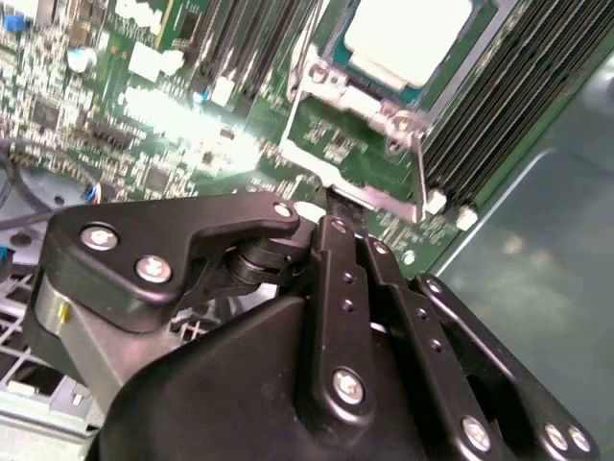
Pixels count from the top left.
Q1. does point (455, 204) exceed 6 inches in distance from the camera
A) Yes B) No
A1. A)

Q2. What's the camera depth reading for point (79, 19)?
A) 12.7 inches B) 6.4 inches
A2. B)

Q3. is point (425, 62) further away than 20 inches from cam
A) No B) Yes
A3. A)

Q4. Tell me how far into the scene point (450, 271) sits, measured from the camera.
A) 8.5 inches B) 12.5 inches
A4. A)

